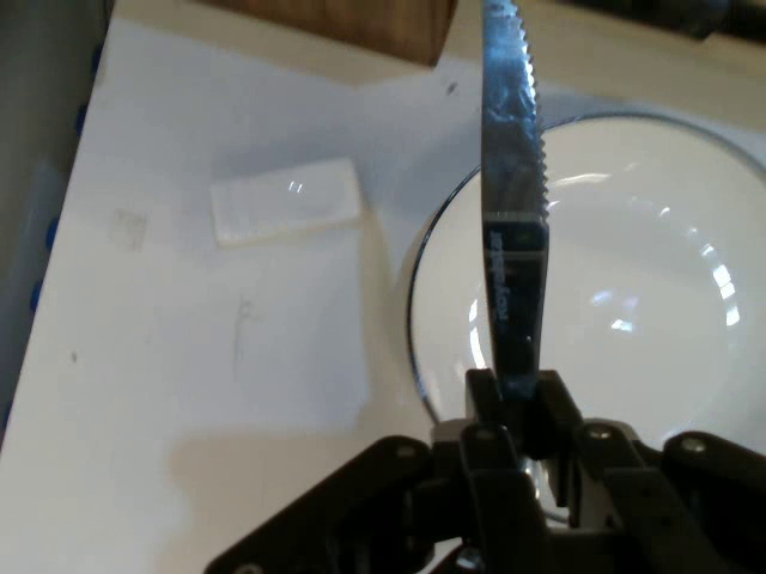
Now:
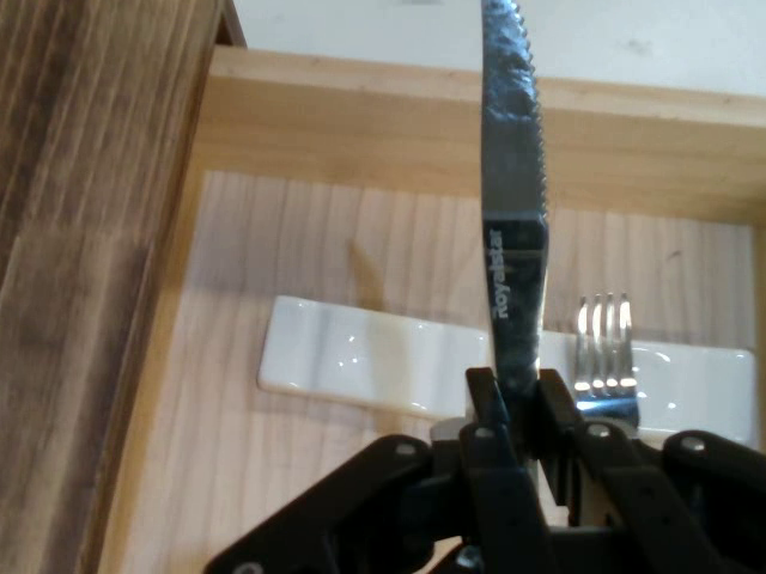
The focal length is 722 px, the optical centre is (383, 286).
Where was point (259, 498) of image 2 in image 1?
out of view
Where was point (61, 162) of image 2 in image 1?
out of view
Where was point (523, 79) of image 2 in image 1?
moved
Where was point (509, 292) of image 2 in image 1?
moved
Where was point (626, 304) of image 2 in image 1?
out of view
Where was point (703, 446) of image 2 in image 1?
on the gripper
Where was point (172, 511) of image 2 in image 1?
out of view
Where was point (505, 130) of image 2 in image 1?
moved
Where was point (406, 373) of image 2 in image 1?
out of view
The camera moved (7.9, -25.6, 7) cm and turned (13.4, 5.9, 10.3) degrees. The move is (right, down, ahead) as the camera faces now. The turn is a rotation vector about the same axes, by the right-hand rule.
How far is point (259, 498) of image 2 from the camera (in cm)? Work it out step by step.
Same point in image 1: out of view, so can't triangulate
Depth ≈ 33.7 cm
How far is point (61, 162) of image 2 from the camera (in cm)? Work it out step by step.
Same point in image 1: out of view, so can't triangulate
Depth ≈ 27.0 cm
